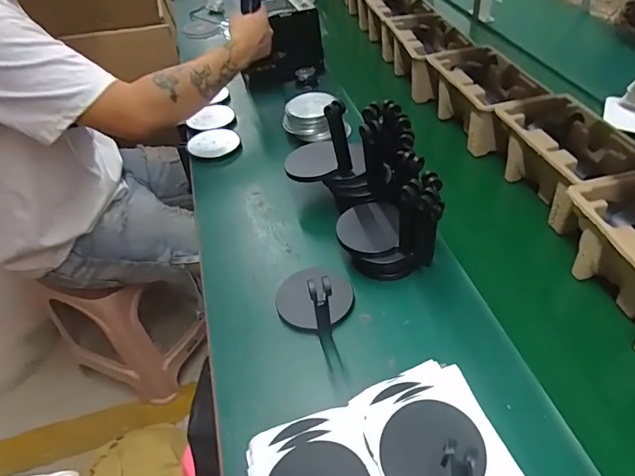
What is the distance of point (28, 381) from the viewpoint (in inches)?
57.04

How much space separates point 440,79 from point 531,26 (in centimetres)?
81.9

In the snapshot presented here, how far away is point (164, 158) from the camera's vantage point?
1204mm

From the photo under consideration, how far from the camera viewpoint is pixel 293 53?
1.029 m

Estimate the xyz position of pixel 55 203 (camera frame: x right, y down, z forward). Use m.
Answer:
(-0.499, -0.067, 0.918)

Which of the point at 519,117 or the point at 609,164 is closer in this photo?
the point at 609,164

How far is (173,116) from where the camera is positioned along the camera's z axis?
81.9 centimetres

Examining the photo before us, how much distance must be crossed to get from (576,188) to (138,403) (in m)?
1.259

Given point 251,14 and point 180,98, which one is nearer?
point 180,98

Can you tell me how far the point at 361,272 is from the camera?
1.971 feet

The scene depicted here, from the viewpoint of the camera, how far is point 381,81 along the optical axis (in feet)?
3.723

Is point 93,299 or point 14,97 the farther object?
point 93,299

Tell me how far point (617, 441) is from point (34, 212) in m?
1.004

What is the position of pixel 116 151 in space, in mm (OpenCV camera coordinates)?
(-462, -203, 1098)

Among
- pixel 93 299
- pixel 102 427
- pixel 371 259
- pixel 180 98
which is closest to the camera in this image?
pixel 371 259

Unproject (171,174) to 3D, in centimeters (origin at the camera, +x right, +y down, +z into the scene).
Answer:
(-37.3, -16.5, 120.2)

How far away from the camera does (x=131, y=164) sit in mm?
1220

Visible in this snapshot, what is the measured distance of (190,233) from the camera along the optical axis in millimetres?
1004

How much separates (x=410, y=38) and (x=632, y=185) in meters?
0.580

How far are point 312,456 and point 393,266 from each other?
261 mm

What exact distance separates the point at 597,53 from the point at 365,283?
1339 millimetres

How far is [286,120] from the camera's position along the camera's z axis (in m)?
0.868

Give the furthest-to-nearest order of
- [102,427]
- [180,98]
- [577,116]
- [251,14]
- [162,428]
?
[102,427], [162,428], [251,14], [180,98], [577,116]
